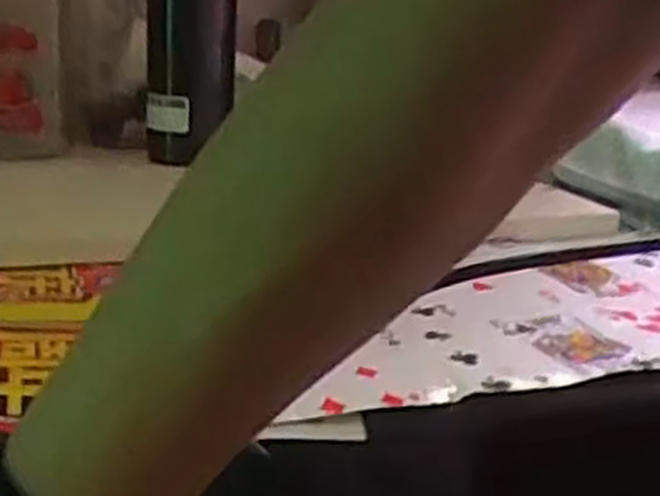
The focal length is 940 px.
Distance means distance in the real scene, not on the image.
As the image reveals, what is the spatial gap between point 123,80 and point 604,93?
686 millimetres

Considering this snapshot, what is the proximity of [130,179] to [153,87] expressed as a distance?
0.265ft

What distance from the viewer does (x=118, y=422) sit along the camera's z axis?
0.21 meters

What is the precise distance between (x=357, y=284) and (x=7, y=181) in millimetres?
590

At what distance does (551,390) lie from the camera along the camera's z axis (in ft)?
1.29

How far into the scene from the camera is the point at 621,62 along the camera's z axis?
0.21 m

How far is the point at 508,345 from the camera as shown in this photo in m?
0.43

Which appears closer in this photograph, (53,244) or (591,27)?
(591,27)

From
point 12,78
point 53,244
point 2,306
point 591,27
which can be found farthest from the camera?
point 53,244

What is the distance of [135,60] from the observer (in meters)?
0.83

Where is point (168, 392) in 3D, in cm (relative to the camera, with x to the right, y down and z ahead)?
(-3.6, 3.3, 20.9)

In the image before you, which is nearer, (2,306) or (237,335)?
(237,335)

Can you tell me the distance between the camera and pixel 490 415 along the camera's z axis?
387 millimetres

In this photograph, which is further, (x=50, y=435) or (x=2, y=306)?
(x=2, y=306)

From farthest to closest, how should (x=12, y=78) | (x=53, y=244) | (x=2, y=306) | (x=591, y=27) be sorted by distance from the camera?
(x=53, y=244) > (x=12, y=78) > (x=2, y=306) > (x=591, y=27)

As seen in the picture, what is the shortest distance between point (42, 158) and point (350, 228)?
1.907 ft

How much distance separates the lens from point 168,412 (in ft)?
0.69

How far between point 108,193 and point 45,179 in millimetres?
51

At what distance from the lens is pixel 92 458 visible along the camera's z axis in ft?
0.70

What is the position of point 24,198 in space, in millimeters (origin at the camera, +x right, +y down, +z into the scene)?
(-247, -41, 746)

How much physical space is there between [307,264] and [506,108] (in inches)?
2.07

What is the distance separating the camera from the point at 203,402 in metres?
0.21

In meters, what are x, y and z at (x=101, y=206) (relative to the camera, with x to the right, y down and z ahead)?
(-0.186, -0.034, 0.757)
